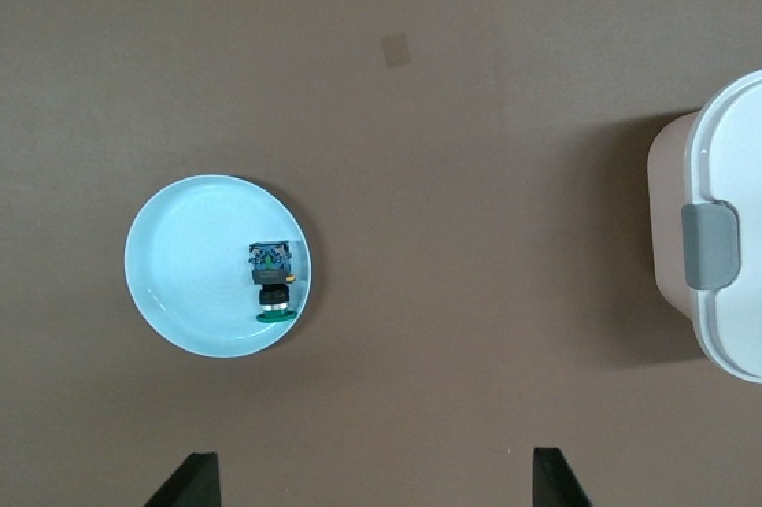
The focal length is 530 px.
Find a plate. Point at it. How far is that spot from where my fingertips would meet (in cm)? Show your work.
Where the fingertips would meet: pixel (379, 458), depth ≈ 16.4 cm
Plate: pixel (193, 289), depth ≈ 54.3 cm
Ahead = object depth - fingertip depth = 54.3 - 16.4 = 37.9 cm
Right of the fingertips ≈ -21.4 cm
Down from the fingertips ≈ -3.0 cm
Distance = √(ahead² + right² + down²) = √(37.9² + (-21.4)² + (-3.0)²) = 43.6 cm
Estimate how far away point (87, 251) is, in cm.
53.7
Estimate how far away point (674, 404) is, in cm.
56.2
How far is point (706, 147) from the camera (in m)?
0.366
